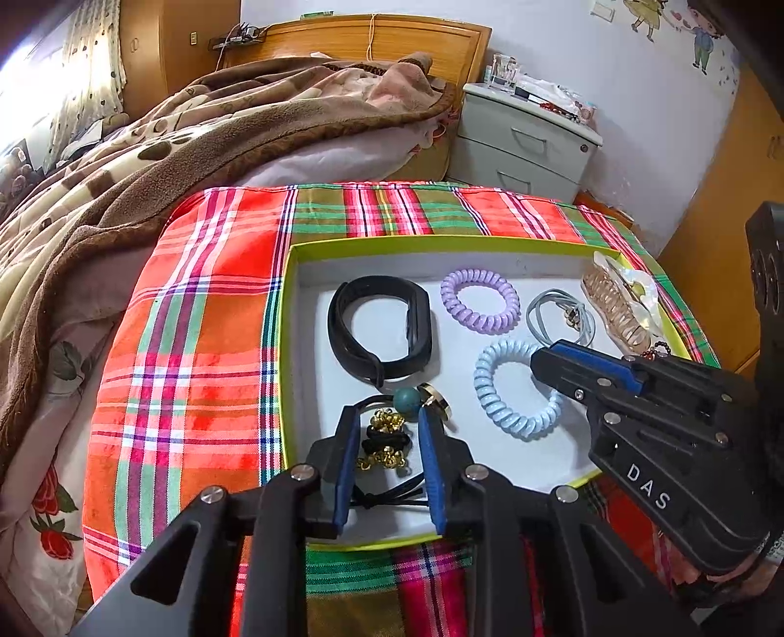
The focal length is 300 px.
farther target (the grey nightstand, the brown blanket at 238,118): grey nightstand
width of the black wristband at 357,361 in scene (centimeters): 5
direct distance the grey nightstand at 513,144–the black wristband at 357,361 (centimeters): 83
